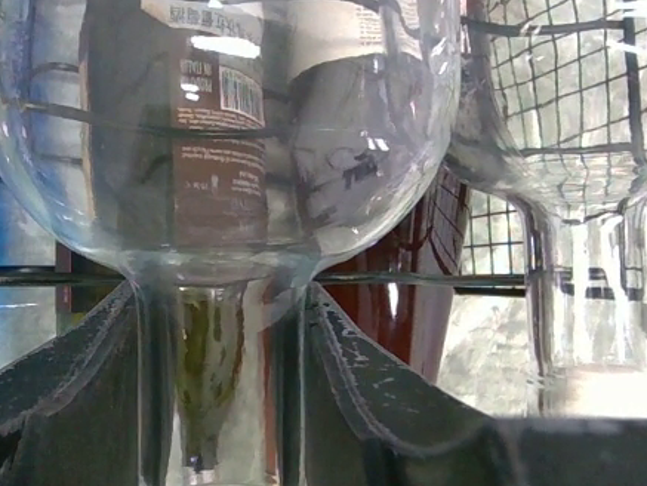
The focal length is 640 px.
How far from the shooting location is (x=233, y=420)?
0.11 meters

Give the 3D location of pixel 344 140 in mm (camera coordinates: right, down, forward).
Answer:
(3, -17, 103)

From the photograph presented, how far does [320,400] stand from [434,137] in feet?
0.17

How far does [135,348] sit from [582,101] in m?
0.10

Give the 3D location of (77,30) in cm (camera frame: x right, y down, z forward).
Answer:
(-3.7, -3.2, 9.1)

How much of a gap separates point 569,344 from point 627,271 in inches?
0.84

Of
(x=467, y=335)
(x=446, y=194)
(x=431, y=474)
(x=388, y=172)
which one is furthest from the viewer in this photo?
(x=467, y=335)

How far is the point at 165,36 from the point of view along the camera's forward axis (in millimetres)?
91

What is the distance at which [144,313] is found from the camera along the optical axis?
4.60 inches

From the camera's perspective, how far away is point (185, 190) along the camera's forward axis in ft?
0.32

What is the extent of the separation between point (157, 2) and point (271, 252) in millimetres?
43

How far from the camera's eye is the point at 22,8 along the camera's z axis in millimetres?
94

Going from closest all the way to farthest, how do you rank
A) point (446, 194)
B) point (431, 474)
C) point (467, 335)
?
1. point (431, 474)
2. point (446, 194)
3. point (467, 335)

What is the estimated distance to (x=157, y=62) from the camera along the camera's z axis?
0.300 ft

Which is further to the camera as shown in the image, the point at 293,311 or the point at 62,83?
the point at 293,311

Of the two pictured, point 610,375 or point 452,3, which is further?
point 610,375

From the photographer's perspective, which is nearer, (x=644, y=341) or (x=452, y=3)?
(x=452, y=3)

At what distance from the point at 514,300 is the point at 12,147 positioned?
0.29 metres

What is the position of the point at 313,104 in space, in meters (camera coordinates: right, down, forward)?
(-0.002, -0.022, 0.100)

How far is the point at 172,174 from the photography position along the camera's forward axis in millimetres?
96

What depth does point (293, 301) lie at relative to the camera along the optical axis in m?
0.12

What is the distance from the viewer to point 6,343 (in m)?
0.24
